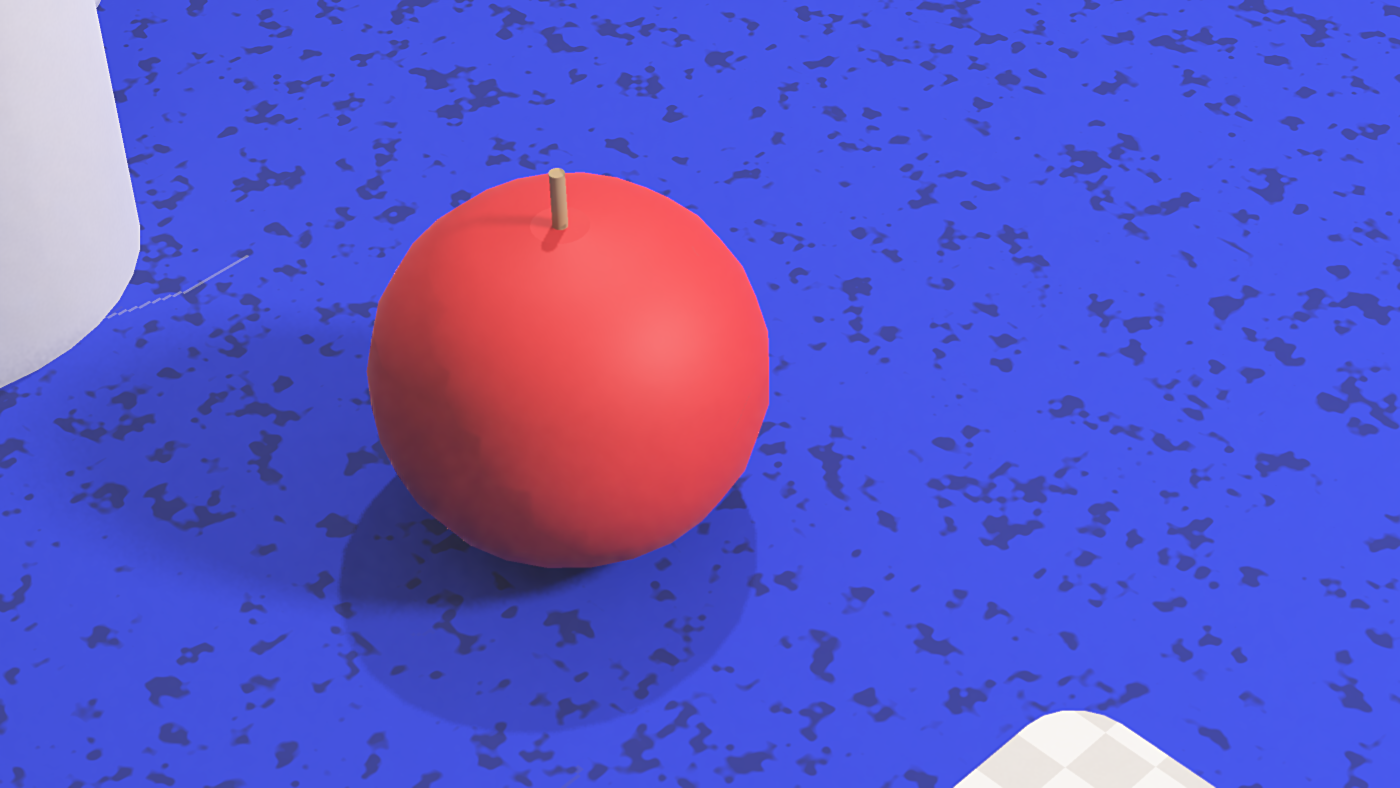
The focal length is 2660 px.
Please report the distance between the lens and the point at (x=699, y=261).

The depth at the point at (x=699, y=261) is 417 millimeters.

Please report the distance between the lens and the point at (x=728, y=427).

The depth at the point at (x=728, y=427) is 416 millimeters.

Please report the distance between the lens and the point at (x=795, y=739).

The depth at the point at (x=795, y=739) is 414 millimeters.

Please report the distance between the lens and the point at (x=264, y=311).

The depth at the point at (x=264, y=311) is 493 millimeters.

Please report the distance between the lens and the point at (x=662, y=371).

The depth at the point at (x=662, y=371) is 405 millimeters.

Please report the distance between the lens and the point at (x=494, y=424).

The depth at the point at (x=494, y=424) is 404 millimeters.

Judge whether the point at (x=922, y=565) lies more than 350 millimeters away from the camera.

Yes.

